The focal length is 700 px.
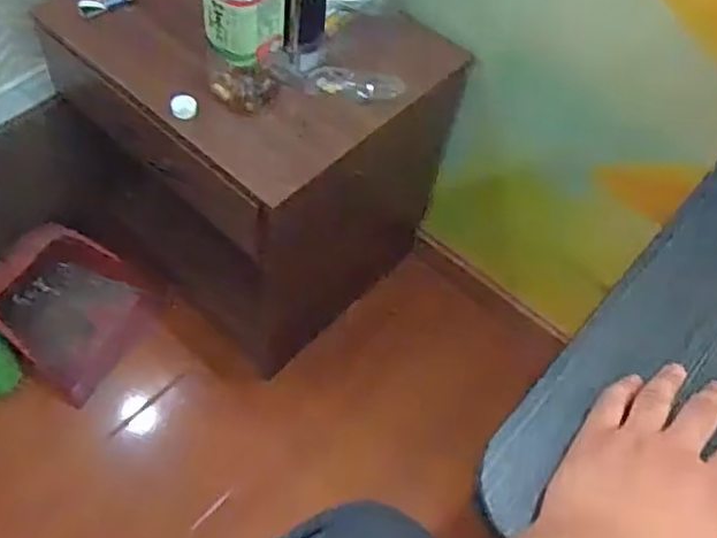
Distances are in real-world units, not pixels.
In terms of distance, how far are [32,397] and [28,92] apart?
0.517m

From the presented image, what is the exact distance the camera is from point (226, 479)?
3.695 feet

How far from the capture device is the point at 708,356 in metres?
0.530

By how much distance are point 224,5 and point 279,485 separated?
731 mm

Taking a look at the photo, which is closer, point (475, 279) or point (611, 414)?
point (611, 414)

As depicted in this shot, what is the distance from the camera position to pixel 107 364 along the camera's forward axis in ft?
4.041

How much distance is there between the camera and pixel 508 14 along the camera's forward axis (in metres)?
0.955

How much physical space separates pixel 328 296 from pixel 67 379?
19.03 inches

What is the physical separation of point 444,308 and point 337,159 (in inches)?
13.64

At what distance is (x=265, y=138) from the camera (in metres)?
0.870

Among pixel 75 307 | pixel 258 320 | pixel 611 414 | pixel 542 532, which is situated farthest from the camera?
pixel 75 307

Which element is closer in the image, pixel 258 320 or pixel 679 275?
pixel 679 275

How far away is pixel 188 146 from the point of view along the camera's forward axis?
833mm

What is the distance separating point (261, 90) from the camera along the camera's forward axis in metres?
0.872

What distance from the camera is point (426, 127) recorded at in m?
1.117

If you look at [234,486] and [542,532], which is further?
[234,486]

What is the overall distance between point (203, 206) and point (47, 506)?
667 mm

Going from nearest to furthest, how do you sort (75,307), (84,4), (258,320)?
(84,4) < (258,320) < (75,307)

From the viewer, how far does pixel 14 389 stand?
1149mm

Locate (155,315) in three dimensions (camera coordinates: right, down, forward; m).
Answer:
(-0.367, 0.085, 1.254)

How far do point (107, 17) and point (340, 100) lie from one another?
13.65 inches

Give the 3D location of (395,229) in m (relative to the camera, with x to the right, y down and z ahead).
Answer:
(0.060, -0.066, 1.176)

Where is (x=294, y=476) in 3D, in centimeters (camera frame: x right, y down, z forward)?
(-10.3, 32.7, 111.9)
